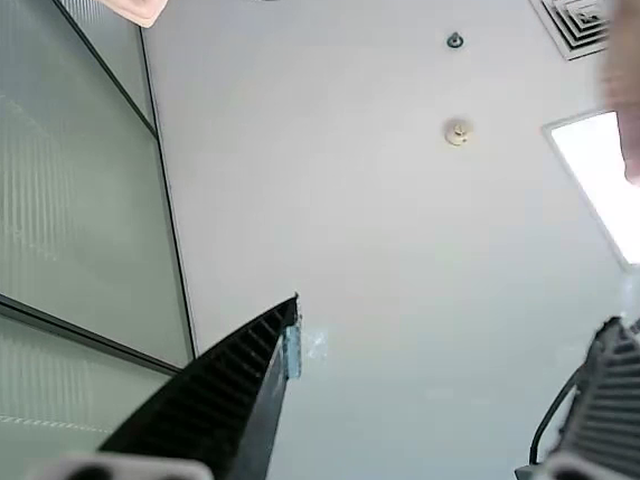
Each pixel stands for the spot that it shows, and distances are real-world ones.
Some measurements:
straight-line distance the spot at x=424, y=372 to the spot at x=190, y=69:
1.52 metres
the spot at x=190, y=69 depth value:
2.13 metres
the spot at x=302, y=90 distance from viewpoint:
2.06 metres
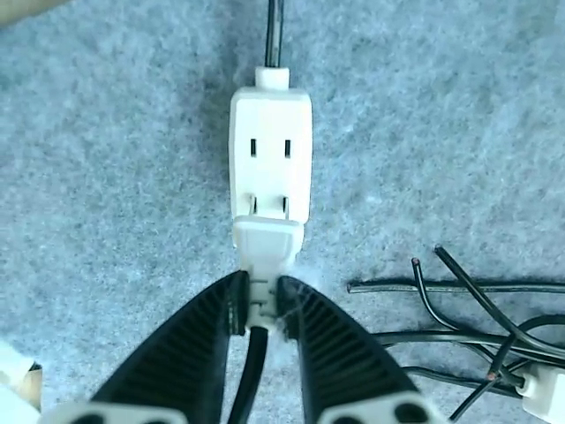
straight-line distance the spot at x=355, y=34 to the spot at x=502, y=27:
0.06 metres
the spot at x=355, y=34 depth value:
0.14 metres
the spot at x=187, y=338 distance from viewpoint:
0.10 metres
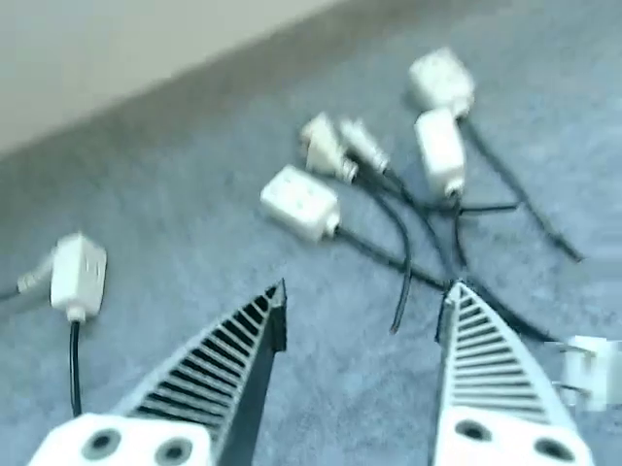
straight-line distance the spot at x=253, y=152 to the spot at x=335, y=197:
0.10 metres
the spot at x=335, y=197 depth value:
0.27 metres
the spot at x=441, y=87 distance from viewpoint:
0.30 metres
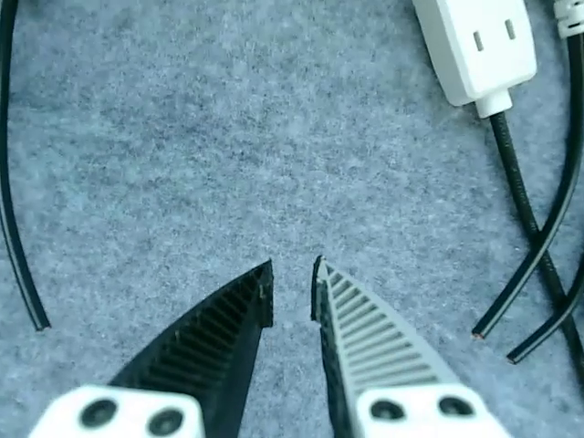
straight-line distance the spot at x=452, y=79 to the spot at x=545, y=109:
0.04 metres
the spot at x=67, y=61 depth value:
0.16 metres
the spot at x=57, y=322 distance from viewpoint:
0.16 metres
